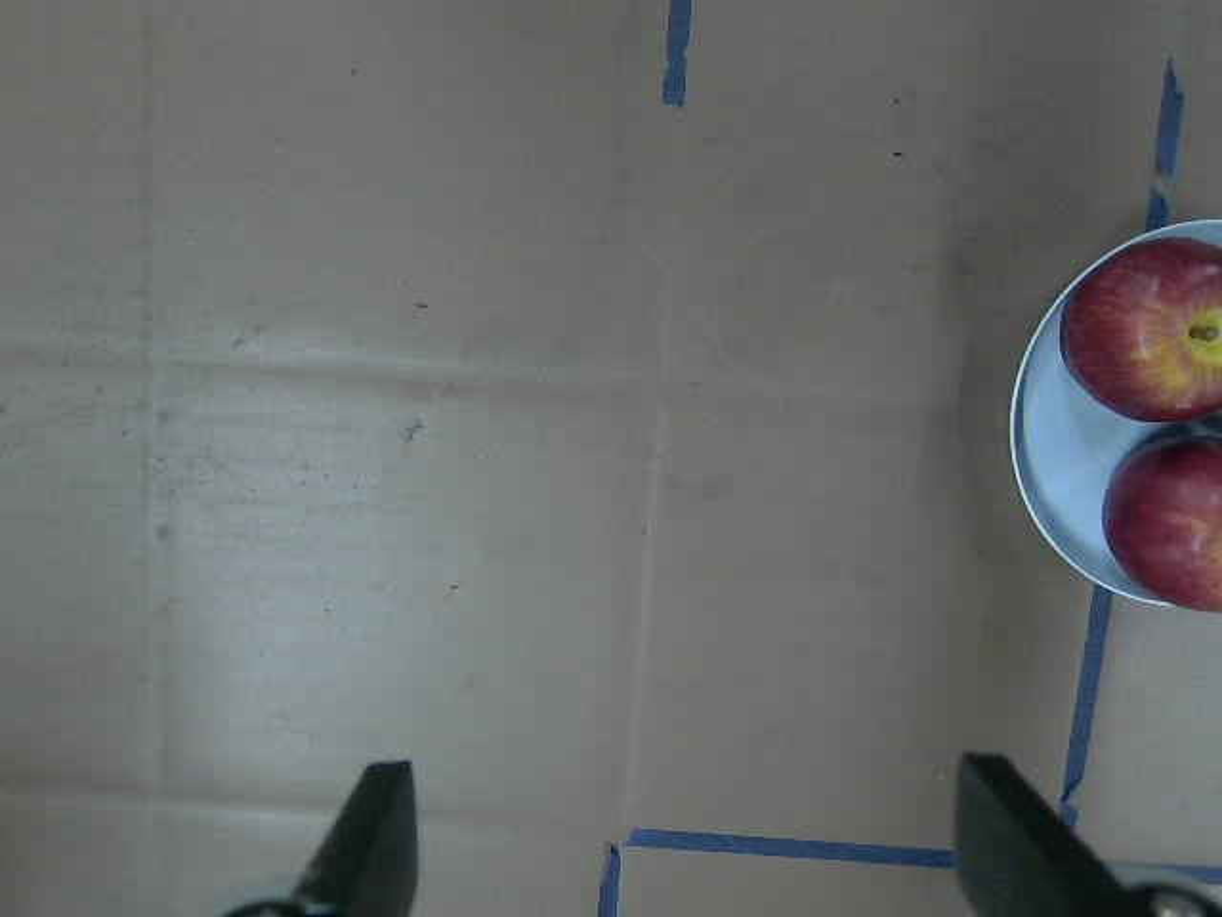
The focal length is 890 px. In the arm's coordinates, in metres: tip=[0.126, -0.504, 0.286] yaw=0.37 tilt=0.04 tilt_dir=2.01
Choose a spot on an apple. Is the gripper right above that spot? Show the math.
Apple: at (1142, 316)
Spot straight below the gripper: (645, 538)
Offset right in the picture ≈ 0.203 m
Offset up in the picture ≈ 0.099 m
Picture right, in the arm's axes = (cos(yaw), sin(yaw)) = (cos(0.37), sin(0.37)) = (0.932, 0.362)
Picture up, in the arm's axes = (-sin(yaw), cos(yaw)) = (-0.362, 0.932)
Move = offset right * picture right + offset up * picture up = 0.203 * (0.932, 0.362) + 0.099 * (-0.362, 0.932) = (0.153, 0.166) m
Goal = tip + move = (0.126, -0.504) + (0.153, 0.166) = (0.279, -0.338) m
Distance to move = sqrt(0.153^2 + 0.166^2) = 0.226 m
Lined up (within 0.02 m)? 0.226 >= 0.02, so no
